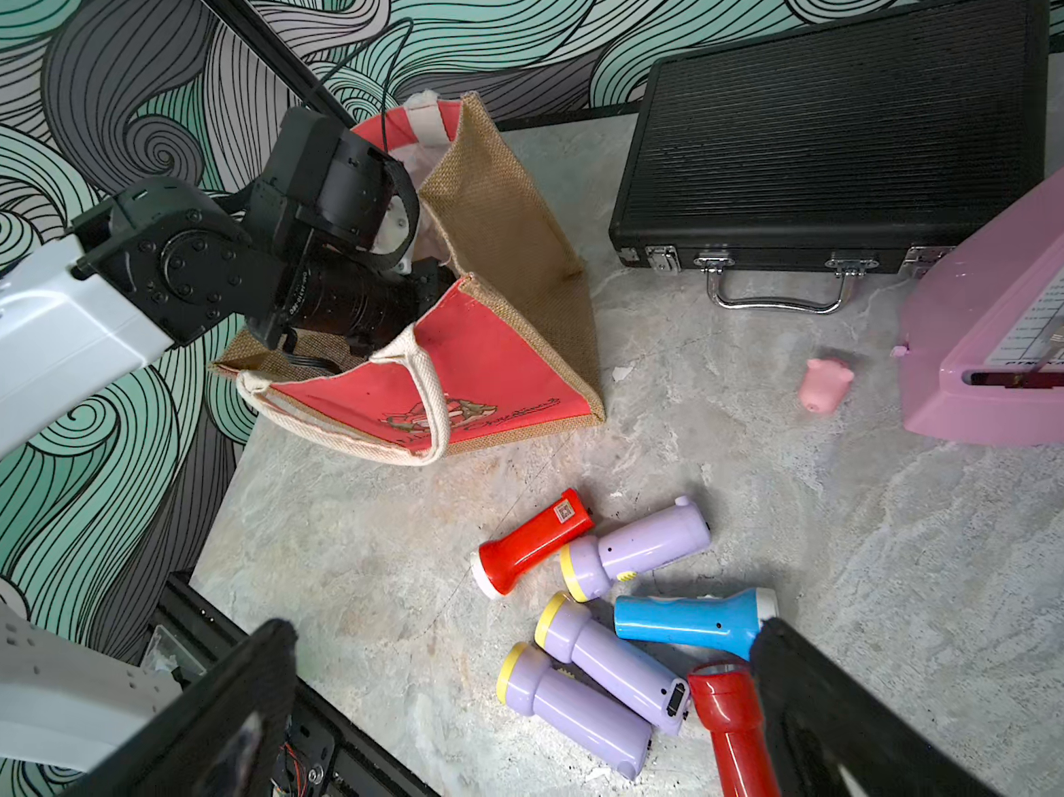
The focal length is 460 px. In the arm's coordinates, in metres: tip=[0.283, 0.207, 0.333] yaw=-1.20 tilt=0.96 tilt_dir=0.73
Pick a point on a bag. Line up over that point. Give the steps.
Bag: at (489, 374)
Spot straight below the gripper: (694, 614)
Gap right in the picture: about -0.117 m
Gap up in the picture: about 0.162 m
Picture right, in the arm's axes = (cos(yaw), sin(yaw)) = (cos(-1.20), sin(-1.20)) = (0.362, -0.932)
Picture up, in the arm's axes = (-sin(yaw), cos(yaw)) = (0.932, 0.362)
Move = gap right * picture right + gap up * picture up = -0.117 * (0.362, -0.932) + 0.162 * (0.932, 0.362) = (0.109, 0.168) m
Target = tip + move = (0.283, 0.207) + (0.109, 0.168) = (0.392, 0.375) m
Distance to move = sqrt(0.109^2 + 0.168^2) = 0.200 m
Lined up before the move (within 0.02 m)? 0.200 >= 0.02, so no
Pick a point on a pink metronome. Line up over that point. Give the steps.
Pink metronome: at (1028, 314)
Spot straight below the gripper: (694, 614)
Gap right in the picture: about 0.194 m
Gap up in the picture: about 0.137 m
Picture right, in the arm's axes = (cos(yaw), sin(yaw)) = (cos(-1.20), sin(-1.20)) = (0.362, -0.932)
Picture up, in the arm's axes = (-sin(yaw), cos(yaw)) = (0.932, 0.362)
Move = gap right * picture right + gap up * picture up = 0.194 * (0.362, -0.932) + 0.137 * (0.932, 0.362) = (0.198, -0.131) m
Target = tip + move = (0.283, 0.207) + (0.198, -0.131) = (0.481, 0.076) m
Distance to move = sqrt(0.198^2 + (-0.131)^2) = 0.237 m
Lined up before the move (within 0.02 m)? 0.237 >= 0.02, so no
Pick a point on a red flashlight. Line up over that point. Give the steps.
Red flashlight: at (503, 557)
Spot straight below the gripper: (694, 614)
Gap right in the picture: about -0.158 m
Gap up in the picture: about 0.041 m
Picture right, in the arm's axes = (cos(yaw), sin(yaw)) = (cos(-1.20), sin(-1.20)) = (0.362, -0.932)
Picture up, in the arm's axes = (-sin(yaw), cos(yaw)) = (0.932, 0.362)
Move = gap right * picture right + gap up * picture up = -0.158 * (0.362, -0.932) + 0.041 * (0.932, 0.362) = (-0.019, 0.162) m
Target = tip + move = (0.283, 0.207) + (-0.019, 0.162) = (0.264, 0.369) m
Distance to move = sqrt((-0.019)^2 + 0.162^2) = 0.163 m
Lined up before the move (within 0.02 m)? 0.163 >= 0.02, so no
